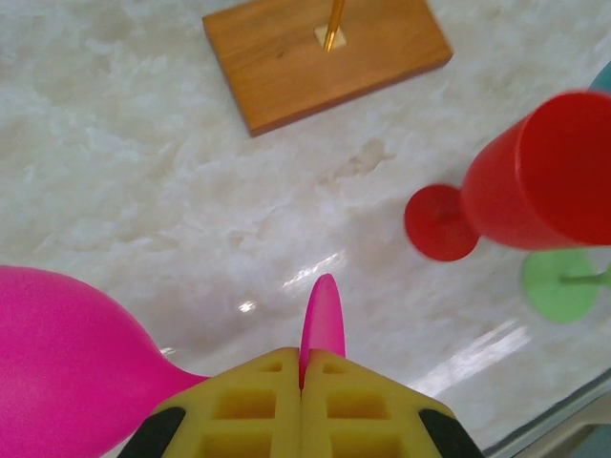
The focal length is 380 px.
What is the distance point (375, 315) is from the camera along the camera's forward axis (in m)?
0.33

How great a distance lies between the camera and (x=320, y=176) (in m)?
0.35

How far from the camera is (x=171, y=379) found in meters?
0.13

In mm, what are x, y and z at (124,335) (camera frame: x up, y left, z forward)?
(-36, 61, 131)

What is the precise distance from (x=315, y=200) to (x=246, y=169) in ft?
0.23

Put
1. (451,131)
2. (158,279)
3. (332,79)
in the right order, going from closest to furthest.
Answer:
(158,279) < (332,79) < (451,131)

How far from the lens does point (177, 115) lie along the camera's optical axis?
34.9cm

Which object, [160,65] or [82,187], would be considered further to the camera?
[160,65]

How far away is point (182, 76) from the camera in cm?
35.5

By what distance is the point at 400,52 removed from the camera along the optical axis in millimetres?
356

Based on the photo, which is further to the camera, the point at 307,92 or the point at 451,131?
the point at 451,131

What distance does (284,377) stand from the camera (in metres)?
0.07

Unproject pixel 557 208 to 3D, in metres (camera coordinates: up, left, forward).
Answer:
(0.015, -0.158, 0.228)

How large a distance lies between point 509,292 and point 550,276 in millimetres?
44

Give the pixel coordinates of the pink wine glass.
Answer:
(67, 353)

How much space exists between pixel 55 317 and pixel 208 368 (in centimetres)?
21.0

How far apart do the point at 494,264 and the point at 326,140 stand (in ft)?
0.64

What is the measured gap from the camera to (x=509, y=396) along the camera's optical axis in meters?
0.33
